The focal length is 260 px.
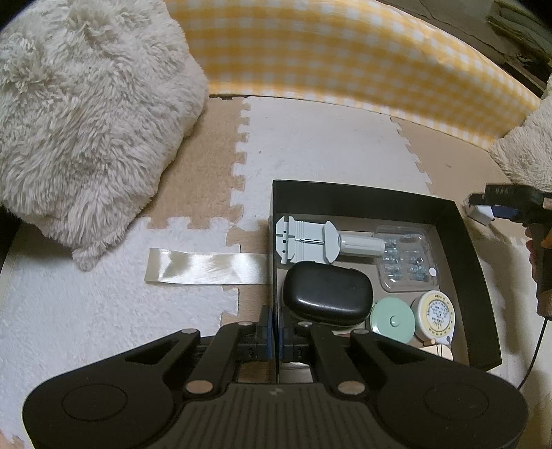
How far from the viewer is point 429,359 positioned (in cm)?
6.6

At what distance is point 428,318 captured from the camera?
208 millimetres

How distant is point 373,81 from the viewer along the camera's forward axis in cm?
36.9

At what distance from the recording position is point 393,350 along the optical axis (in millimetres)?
79

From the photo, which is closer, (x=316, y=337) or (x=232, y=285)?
(x=316, y=337)

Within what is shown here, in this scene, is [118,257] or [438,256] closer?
[118,257]

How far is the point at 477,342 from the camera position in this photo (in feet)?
0.576

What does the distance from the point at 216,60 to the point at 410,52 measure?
0.330 meters

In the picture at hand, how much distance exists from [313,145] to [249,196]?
0.451 feet

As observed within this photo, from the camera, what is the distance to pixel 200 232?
0.255 m

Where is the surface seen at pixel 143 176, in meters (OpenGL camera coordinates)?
(-0.131, 0.074, -0.224)

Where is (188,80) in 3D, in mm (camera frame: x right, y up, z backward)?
(-109, 215, -258)

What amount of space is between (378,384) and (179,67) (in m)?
0.343

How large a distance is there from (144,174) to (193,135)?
0.145 metres

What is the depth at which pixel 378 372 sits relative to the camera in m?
0.067

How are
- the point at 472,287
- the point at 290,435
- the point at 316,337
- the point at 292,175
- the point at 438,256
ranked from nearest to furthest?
the point at 290,435 < the point at 316,337 < the point at 472,287 < the point at 438,256 < the point at 292,175

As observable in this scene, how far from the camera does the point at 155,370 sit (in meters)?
0.064

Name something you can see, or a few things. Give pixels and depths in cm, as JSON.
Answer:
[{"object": "black box", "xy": [362, 197], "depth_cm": 22.6}, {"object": "black case", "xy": [328, 294], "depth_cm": 20.1}]
